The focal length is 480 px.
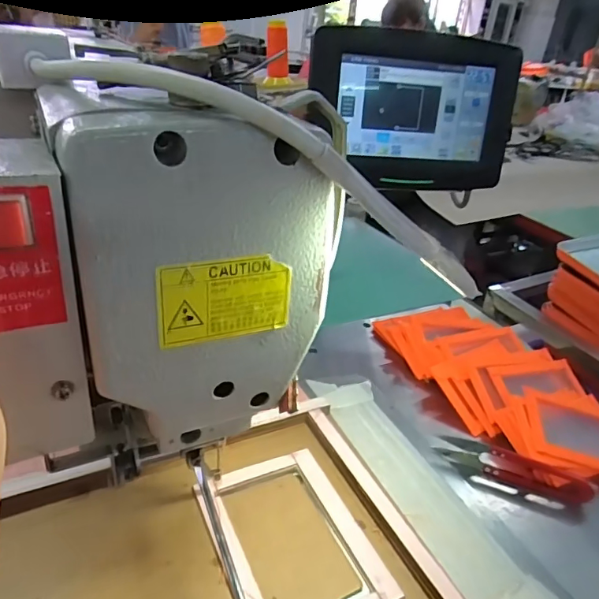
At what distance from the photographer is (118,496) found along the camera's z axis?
33.1 centimetres

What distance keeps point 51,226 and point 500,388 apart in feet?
1.31

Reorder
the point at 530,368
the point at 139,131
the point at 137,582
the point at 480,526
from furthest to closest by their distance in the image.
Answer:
the point at 530,368 > the point at 480,526 > the point at 137,582 > the point at 139,131

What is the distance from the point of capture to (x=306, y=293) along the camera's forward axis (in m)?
0.23

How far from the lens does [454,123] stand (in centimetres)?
47.3

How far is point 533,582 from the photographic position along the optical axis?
30.7 cm

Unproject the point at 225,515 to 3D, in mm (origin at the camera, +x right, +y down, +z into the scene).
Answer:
(-50, 146, 328)

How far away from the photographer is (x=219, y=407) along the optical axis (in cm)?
24.4

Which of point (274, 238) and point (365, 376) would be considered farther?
point (365, 376)

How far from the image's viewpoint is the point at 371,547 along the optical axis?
31.8 cm

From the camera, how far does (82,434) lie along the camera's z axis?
219 millimetres

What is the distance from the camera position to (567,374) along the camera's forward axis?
1.566 ft

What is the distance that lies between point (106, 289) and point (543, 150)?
207.1 cm

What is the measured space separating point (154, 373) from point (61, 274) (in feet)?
0.19

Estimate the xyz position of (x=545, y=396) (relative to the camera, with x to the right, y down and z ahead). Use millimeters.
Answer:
(216, 85, 423)

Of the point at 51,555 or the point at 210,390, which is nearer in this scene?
the point at 210,390

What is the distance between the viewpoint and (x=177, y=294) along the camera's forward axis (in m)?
0.20

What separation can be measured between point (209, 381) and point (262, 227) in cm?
7.9

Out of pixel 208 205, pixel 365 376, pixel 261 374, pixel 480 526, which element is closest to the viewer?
pixel 208 205

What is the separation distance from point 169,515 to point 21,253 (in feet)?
0.73

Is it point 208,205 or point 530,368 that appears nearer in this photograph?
point 208,205

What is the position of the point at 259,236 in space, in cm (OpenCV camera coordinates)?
(-1.7, -2.7, 20.8)

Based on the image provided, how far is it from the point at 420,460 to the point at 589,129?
2.10 meters
